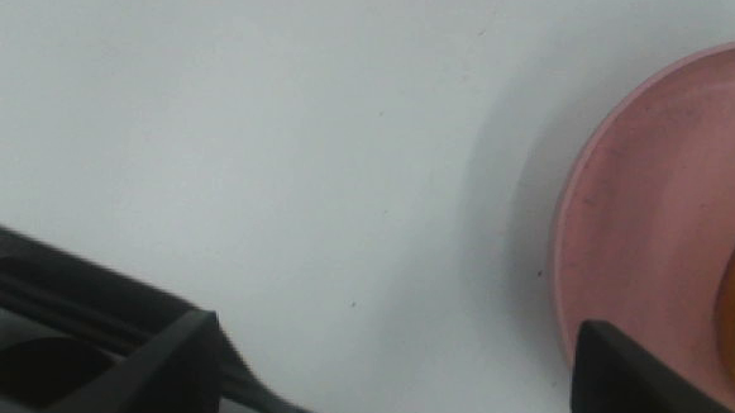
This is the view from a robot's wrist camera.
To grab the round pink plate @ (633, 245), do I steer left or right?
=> right
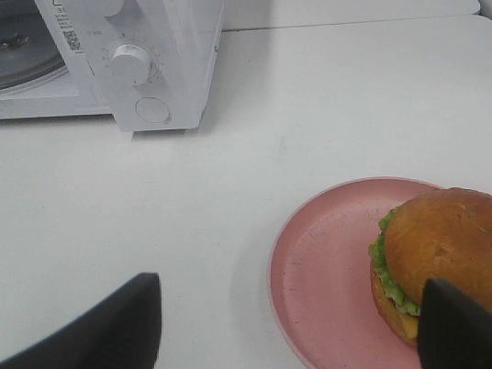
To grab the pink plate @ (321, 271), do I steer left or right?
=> right
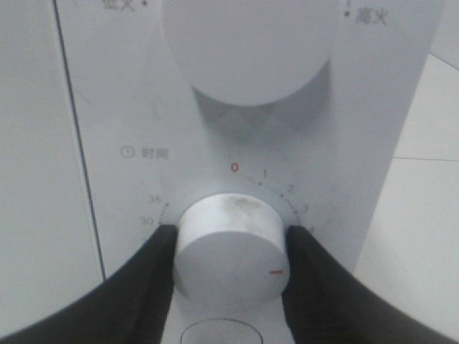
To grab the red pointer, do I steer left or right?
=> right
